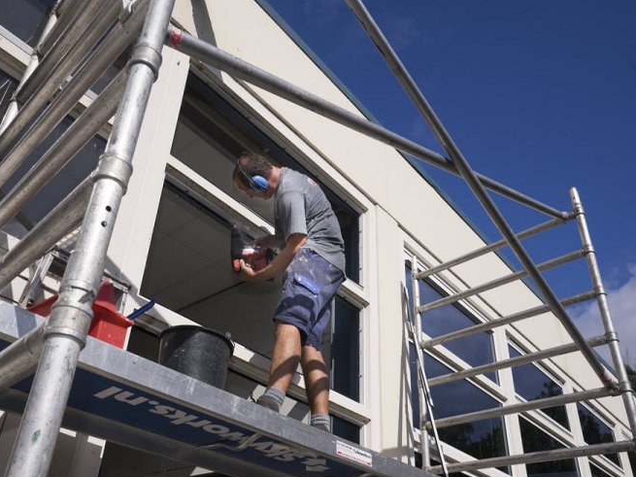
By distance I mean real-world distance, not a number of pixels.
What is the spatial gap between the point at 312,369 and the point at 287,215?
0.77 meters

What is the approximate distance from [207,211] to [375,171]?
241cm

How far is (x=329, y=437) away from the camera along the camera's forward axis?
83.8 inches

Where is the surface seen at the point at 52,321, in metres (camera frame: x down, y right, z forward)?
(0.16, -0.50, 1.09)

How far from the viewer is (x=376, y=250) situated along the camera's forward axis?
5088mm

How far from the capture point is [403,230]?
5741 millimetres

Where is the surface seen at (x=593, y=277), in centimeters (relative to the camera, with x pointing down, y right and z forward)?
(27, 190, 407)

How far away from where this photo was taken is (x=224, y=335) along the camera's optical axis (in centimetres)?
237

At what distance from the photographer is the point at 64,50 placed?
7.97ft

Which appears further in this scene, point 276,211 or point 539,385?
point 539,385

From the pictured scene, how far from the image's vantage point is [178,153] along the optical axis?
4.11 m

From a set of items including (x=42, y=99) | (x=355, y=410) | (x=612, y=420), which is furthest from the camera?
(x=612, y=420)

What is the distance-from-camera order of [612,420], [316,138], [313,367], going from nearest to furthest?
[313,367] < [316,138] < [612,420]

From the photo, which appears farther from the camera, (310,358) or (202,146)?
(202,146)

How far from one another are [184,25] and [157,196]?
1.34 metres

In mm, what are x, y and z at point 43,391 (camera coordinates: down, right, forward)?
(270, -488, 1016)

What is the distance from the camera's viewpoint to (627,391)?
3.69 metres

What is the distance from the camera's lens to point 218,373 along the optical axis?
2303 mm

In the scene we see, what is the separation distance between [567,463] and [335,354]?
4.34m

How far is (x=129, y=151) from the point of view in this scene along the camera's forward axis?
1301 mm

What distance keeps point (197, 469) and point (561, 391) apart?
5331 mm

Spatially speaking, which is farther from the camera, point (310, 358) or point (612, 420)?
point (612, 420)

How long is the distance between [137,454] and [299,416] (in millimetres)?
3517
